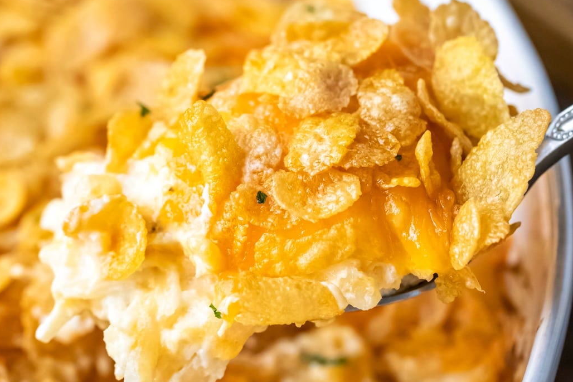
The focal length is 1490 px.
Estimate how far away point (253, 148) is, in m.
0.285
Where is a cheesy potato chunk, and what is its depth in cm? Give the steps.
Position in the image: (285, 192)
Edge pixels: (38, 330), (499, 83)
Apparent size = √((499 - 38)² + (330 - 83)²) = 523 px
Real size ≈ 10.0 cm
Depth = focal length × real size / apparent size = 1490 × 10.0 / 523 = 28.5 cm
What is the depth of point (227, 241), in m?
0.279
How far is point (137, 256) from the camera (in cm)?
28.2
